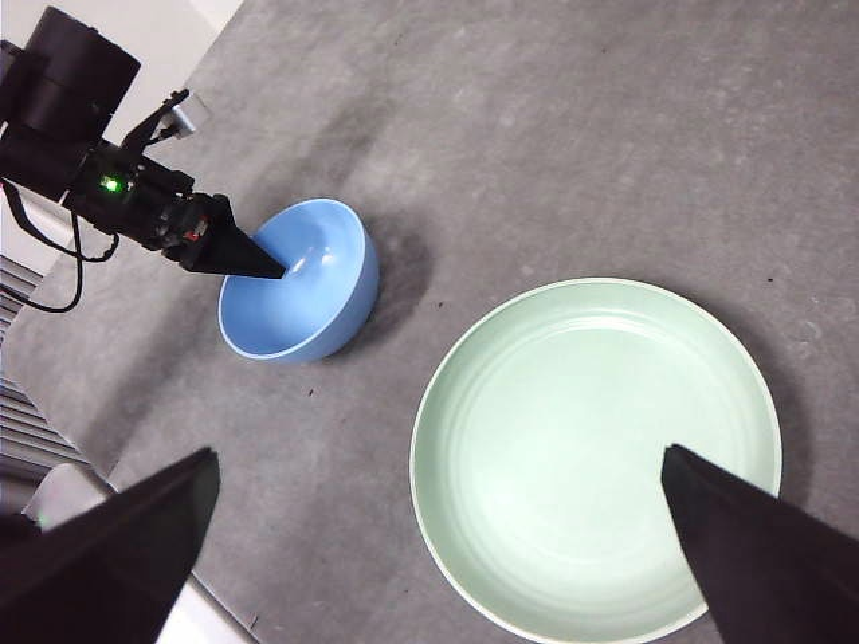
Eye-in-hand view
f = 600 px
In this image, the plate at x=591, y=450 sits on the gripper's right.
In this image, the bowl at x=302, y=282 sits on the gripper's left.
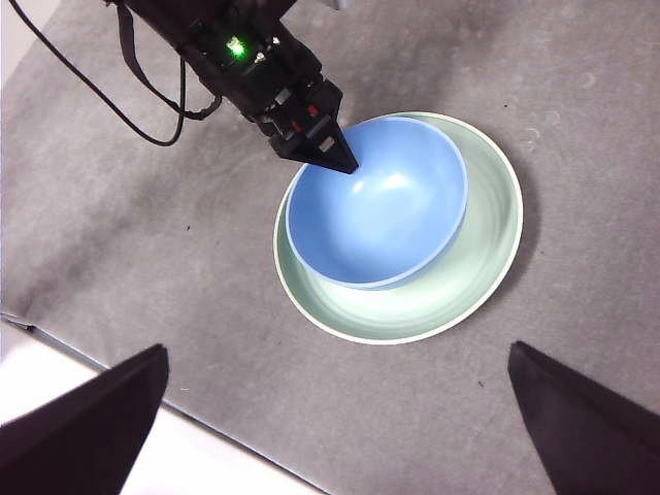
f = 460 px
In this image, the plate at x=474, y=268 sits on the gripper's right.
In this image, the bowl at x=376, y=201 sits on the gripper's right.
